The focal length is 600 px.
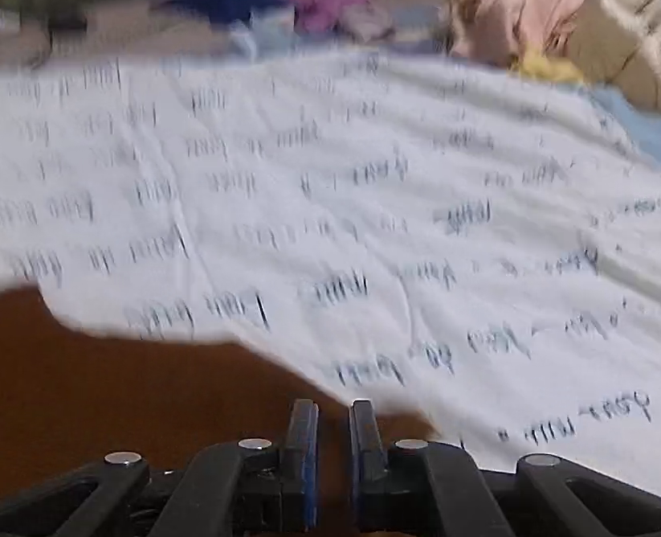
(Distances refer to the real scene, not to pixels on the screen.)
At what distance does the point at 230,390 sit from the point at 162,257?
128 mm

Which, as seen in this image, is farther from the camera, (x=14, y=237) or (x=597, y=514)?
(x=14, y=237)

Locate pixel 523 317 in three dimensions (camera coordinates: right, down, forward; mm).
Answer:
(119, 31, 358)

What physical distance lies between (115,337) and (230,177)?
0.627 feet

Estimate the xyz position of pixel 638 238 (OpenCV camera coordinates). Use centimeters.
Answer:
(24.5, -2.4, 43.3)

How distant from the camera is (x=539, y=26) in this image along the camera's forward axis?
0.920 meters

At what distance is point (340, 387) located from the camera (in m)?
0.305

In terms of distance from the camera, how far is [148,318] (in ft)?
1.078

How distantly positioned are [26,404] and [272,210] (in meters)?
0.231

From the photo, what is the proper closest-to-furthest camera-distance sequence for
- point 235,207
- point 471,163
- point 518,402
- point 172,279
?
point 518,402 → point 172,279 → point 235,207 → point 471,163

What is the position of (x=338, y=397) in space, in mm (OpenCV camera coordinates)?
(4, 65, 299)

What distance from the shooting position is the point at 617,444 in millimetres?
278

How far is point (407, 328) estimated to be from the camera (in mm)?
343

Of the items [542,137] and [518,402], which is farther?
[542,137]

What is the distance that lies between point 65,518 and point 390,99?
22.65 inches

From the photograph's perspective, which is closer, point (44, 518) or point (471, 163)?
point (44, 518)

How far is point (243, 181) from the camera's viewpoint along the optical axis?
456 mm

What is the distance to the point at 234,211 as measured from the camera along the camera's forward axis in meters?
0.424

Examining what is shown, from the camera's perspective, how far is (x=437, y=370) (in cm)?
31.7

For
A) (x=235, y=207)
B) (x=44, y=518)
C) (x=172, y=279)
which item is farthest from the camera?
(x=235, y=207)

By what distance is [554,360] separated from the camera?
329mm

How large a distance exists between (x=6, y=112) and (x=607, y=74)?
2.672 ft

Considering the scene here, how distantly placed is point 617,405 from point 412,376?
118 millimetres
